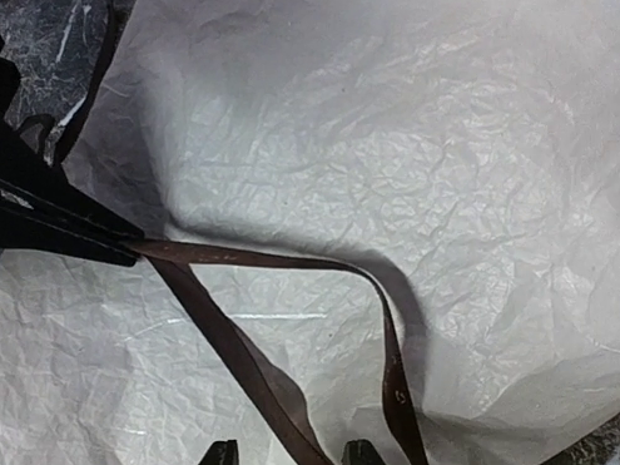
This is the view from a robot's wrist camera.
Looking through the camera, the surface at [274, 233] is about 12.9 centimetres away.
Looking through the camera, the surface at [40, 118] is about 21.8 centimetres away.
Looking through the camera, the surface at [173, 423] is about 13.2 centimetres away.
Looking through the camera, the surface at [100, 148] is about 15.8 centimetres away.
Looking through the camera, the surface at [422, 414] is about 11.1 centimetres away.
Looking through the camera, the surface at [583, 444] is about 11.2 centimetres away.
